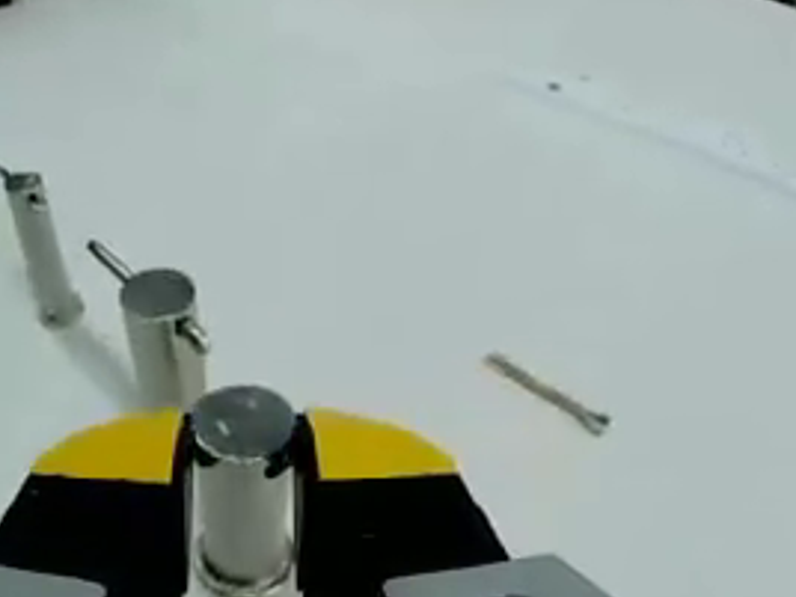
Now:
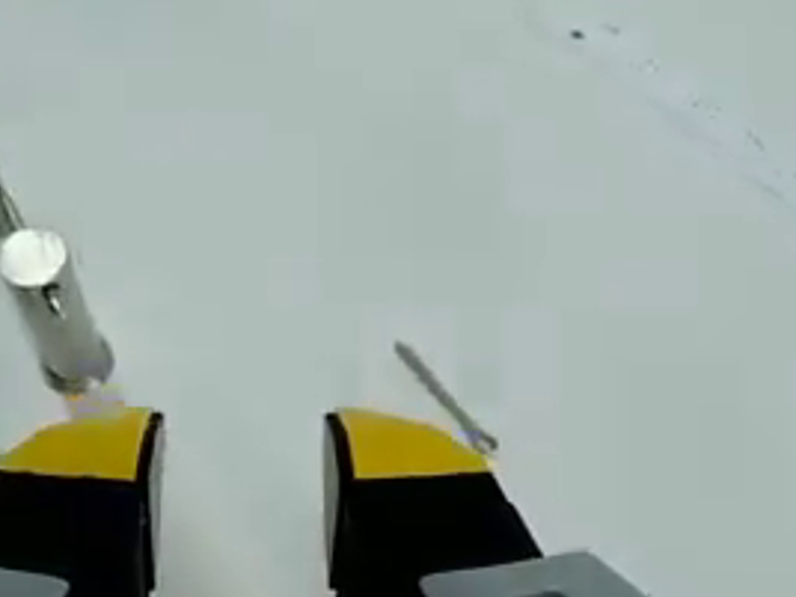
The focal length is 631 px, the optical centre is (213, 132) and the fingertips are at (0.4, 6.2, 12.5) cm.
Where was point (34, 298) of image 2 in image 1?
[168, 333]
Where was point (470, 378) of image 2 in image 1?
[559, 372]
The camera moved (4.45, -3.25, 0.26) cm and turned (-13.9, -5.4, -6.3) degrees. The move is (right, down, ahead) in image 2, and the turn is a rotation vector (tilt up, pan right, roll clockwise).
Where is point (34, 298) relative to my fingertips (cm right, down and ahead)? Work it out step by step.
Match in image 1: (168, 333)
Lens distortion: small
With the camera's turn undone = (168, 333) rotated by (13.9, 5.4, 6.3) degrees = (216, 171)
Disparity in x = 216 - 34 = 182 px
Pixels from centre = 216 - 213 = 3 px
Depth = (focal length · move right - pixels from centre · move ahead) / disparity = (631 · 4.45 - 3 · 0.26) / 182 = (2807.95 - 0.78) / 182 = 2807.17 / 182 = 15.4 cm
Right of the camera ≈ -4.6 cm
Down from the camera ≈ 4.3 cm
From the fingertips = (right, down, depth) - fingertips = (-4.6, 4.3, 15.4) - (0.4, 6.2, 12.5) = (-5.0, -1.9, 2.9) cm
Is that point where the fingertips would close? no
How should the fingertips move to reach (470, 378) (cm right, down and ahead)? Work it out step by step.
Match in image 1: (559, 372)
Lens distortion: too large to triangulate
Depth ≈ 19.3 cm
Right of the camera ≈ 8.9 cm
Down from the camera ≈ 8.5 cm
From the fingertips = (right, down, depth) - fingertips = (8.9, 8.5, 19.3) - (0.4, 6.2, 12.5) = (8.5, 2.3, 6.8) cm
Is that point where the fingertips would close? no
